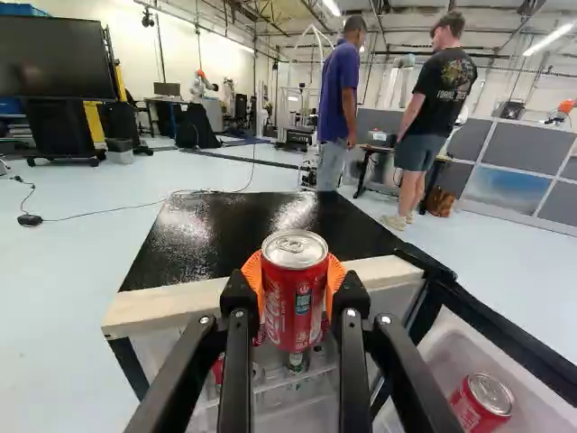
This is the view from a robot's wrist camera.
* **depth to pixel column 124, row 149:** 3.36 metres
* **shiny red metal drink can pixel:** column 294, row 310
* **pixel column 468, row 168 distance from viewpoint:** 2.91 metres
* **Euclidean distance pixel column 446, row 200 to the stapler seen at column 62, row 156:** Stapler not visible
